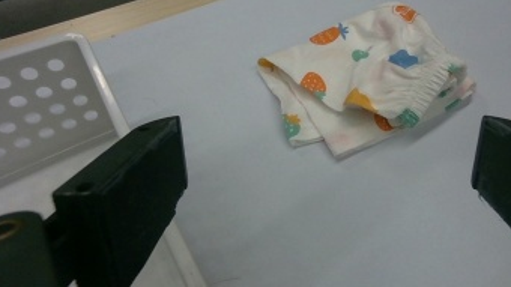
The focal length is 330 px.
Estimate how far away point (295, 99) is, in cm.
27.9
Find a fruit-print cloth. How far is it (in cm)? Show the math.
Location: (373, 77)
Endpoints: (281, 116), (442, 45)
Size in the image = √((442 − 281)² + (116 − 45)²) = 176 px
True size ≈ 14.7 cm
Depth = focal length × true size ÷ size in the image = 330 × 14.7 ÷ 176 = 27.6 cm
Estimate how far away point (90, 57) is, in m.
0.189
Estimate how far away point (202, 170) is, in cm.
23.0
